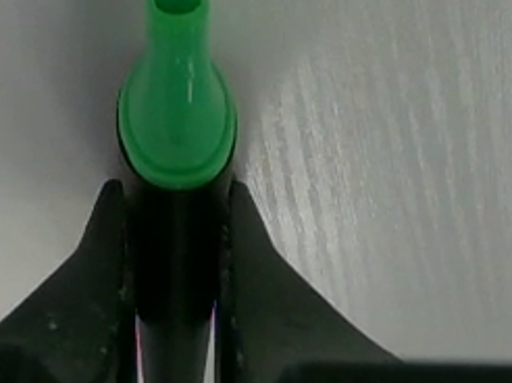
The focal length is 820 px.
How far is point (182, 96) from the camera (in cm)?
11.1
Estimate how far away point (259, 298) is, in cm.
9.1
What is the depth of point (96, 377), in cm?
6.6
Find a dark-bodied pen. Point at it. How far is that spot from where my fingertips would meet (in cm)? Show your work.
Where the fingertips would meet: pixel (179, 197), depth ≈ 14.9 cm
Dark-bodied pen: pixel (177, 123), depth ≈ 11.1 cm
Ahead = object depth - fingertip depth = 11.1 - 14.9 = -3.8 cm
Right of the fingertips ≈ 0.0 cm
Down from the fingertips ≈ -1.5 cm
Total distance = √(ahead² + right² + down²) = √((-3.8)² + 0.0² + (-1.5)²) = 4.1 cm
